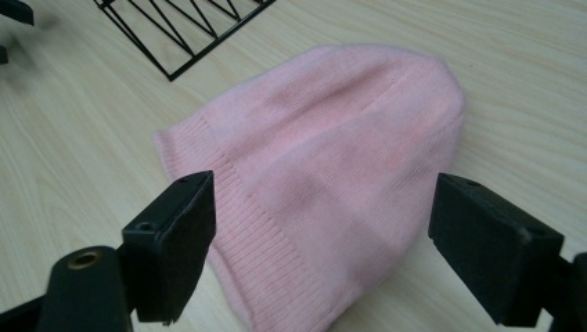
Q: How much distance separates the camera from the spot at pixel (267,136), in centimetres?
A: Its depth is about 22.2 centimetres.
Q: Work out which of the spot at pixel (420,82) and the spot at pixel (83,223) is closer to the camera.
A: Going with the spot at pixel (420,82).
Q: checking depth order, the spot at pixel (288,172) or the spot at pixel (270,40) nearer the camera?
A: The spot at pixel (288,172) is nearer the lens.
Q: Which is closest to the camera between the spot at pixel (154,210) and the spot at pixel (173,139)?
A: The spot at pixel (154,210), it seems.
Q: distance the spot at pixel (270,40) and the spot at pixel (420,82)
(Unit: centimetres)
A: I get 15.9 centimetres.
